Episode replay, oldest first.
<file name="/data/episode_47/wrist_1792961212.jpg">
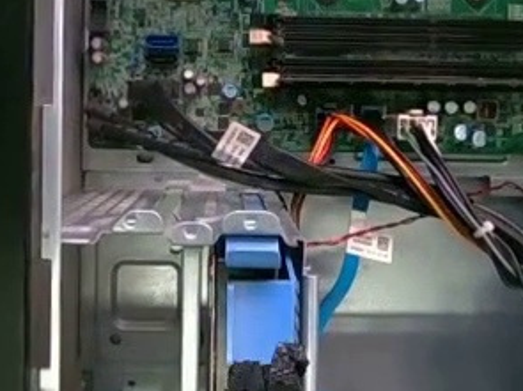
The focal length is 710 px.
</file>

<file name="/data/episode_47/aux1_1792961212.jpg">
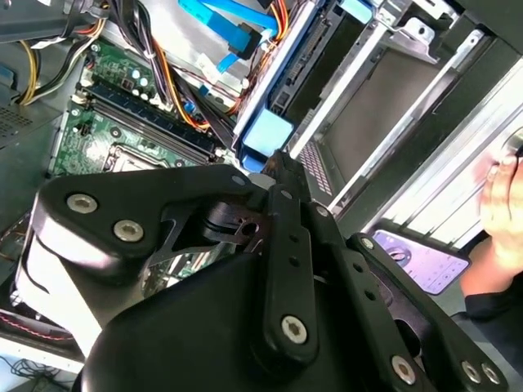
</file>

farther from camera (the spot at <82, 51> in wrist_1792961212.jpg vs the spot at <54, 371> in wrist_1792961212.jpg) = spot at <82, 51> in wrist_1792961212.jpg
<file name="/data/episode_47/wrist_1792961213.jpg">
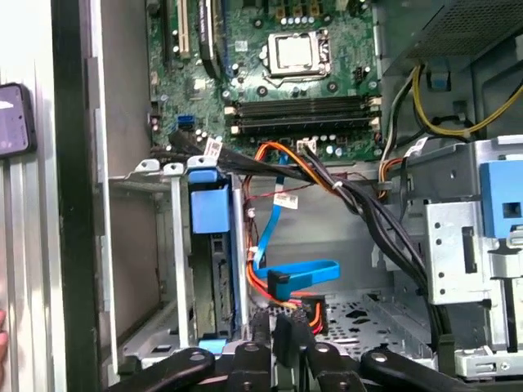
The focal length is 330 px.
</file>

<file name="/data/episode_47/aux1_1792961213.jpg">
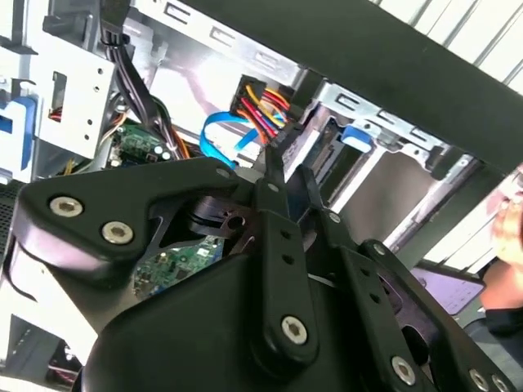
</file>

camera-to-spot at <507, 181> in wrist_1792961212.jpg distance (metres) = 0.368
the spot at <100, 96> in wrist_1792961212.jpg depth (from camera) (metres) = 0.339
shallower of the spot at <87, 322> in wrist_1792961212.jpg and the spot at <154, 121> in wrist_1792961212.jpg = spot at <154, 121> in wrist_1792961212.jpg
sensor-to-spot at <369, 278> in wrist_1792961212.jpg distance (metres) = 0.381
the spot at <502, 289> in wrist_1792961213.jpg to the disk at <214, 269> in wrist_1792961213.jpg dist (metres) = 0.177
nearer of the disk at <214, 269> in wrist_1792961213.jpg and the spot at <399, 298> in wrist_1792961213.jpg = disk at <214, 269> in wrist_1792961213.jpg
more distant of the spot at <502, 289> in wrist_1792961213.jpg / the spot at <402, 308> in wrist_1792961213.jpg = spot at <402, 308> in wrist_1792961213.jpg
